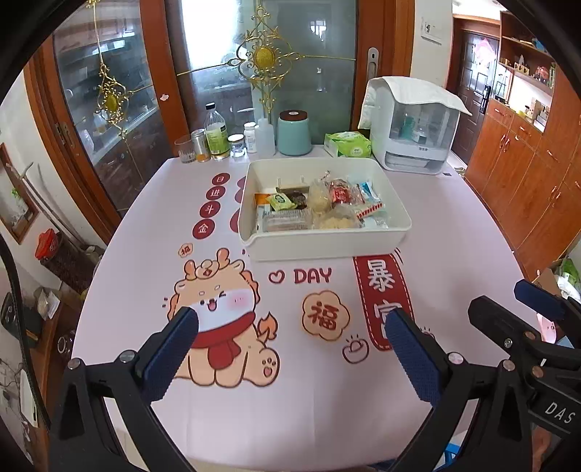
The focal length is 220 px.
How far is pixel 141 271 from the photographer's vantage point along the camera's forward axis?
424mm

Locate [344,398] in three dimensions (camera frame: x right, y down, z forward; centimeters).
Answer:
(8.3, 22.7, 26.9)

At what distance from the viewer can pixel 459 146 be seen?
2.153m

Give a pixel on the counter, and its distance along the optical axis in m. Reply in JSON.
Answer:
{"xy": [454, 254], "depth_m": 0.422}

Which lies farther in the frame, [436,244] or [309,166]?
[309,166]

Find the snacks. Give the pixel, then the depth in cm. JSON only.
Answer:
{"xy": [320, 207], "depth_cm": 44.9}

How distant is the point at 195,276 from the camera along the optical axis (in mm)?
414

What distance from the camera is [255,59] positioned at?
514mm

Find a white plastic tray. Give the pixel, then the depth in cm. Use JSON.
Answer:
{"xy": [327, 247], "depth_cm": 39.6}

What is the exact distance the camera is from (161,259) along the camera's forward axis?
444 millimetres

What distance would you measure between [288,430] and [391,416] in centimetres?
15.8

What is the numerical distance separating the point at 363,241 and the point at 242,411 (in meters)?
0.349

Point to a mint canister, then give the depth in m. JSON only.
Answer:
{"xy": [294, 133], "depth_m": 0.623}

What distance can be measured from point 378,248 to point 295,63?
620mm

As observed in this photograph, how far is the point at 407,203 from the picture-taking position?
0.532m

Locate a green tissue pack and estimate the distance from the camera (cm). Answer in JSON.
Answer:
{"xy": [348, 144], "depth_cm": 62.4}

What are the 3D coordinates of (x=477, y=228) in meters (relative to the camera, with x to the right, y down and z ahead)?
(0.542, -0.052, 0.470)

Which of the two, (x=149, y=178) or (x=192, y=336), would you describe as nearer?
(x=192, y=336)

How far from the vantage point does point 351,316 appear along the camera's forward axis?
35.4 centimetres

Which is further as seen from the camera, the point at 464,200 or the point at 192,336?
the point at 464,200

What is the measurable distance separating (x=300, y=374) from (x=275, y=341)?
67mm

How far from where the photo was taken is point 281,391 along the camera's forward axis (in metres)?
0.282
